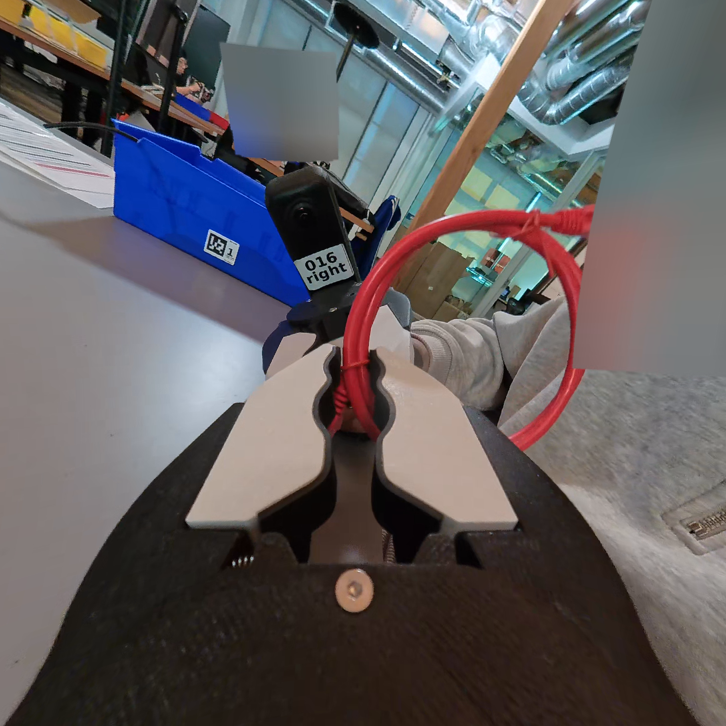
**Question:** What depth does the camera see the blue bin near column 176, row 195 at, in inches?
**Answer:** 15.2 in.

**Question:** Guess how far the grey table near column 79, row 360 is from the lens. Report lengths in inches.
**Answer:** 8.0 in.

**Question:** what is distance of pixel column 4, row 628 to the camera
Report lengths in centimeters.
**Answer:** 10.3 cm.

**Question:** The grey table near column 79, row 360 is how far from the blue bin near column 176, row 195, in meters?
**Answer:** 0.272 m.

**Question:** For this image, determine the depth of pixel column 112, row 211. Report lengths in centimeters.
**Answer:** 41.0 cm.

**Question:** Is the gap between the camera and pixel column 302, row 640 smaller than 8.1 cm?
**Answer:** Yep.

